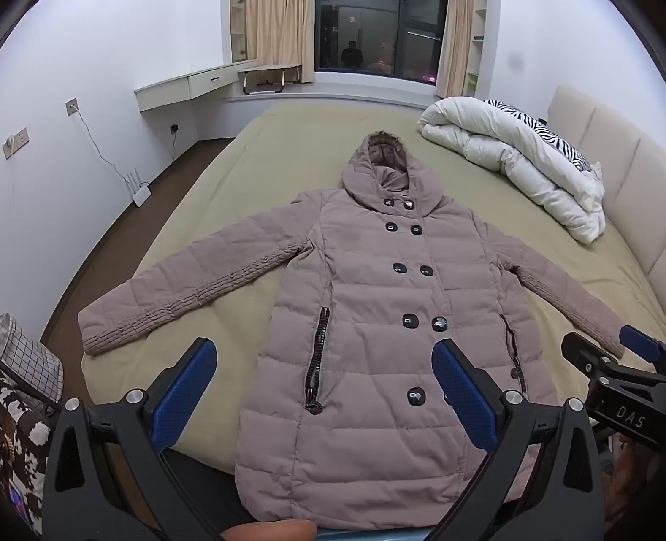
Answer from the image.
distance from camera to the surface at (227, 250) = 53cm.
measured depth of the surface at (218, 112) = 187cm.
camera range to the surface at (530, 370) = 35cm.
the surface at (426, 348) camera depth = 40cm.
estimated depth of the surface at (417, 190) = 67cm.
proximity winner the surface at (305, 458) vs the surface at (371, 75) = The surface at (305, 458).
